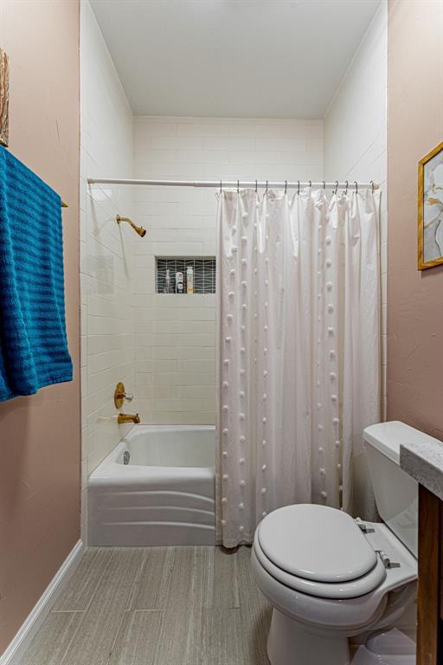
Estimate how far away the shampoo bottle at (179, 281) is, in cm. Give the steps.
Edges: (179, 271), (179, 293)
Real size ≈ 17.2 cm
Size in pixels = 293 - 271 = 22 px
Focal length ≈ 350 px
Depth = focal length * real size / size in pixels = 350 * 17.2 / 22 = 273.6 cm
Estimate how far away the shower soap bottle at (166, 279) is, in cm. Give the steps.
Edges: (169, 268), (166, 293)
Real size ≈ 19.8 cm
Size in pixels = sqrt((169 - 166)^2 + (293 - 268)^2) = 25 px
Depth = focal length * real size / size in pixels = 350 * 19.8 / 25 = 277.2 cm
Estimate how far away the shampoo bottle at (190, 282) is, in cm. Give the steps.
Edges: (190, 266), (190, 294)
Real size ≈ 21.5 cm
Size in pixels = 294 - 266 = 28 px
Depth = focal length * real size / size in pixels = 350 * 21.5 / 28 = 268.8 cm
